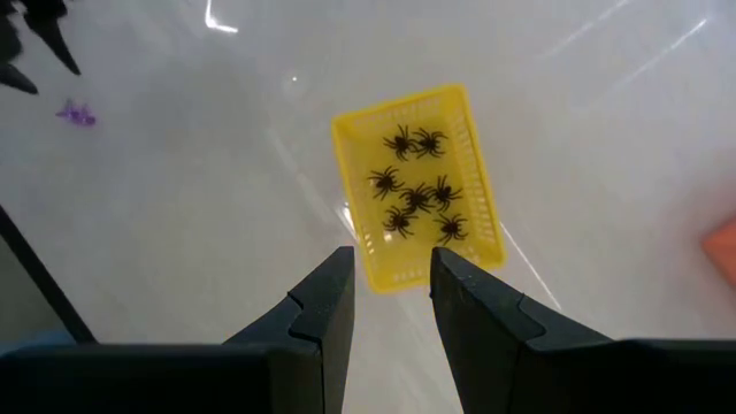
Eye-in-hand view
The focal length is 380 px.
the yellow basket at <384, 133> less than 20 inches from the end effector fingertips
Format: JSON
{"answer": true}

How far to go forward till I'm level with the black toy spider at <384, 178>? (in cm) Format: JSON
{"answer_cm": 25}

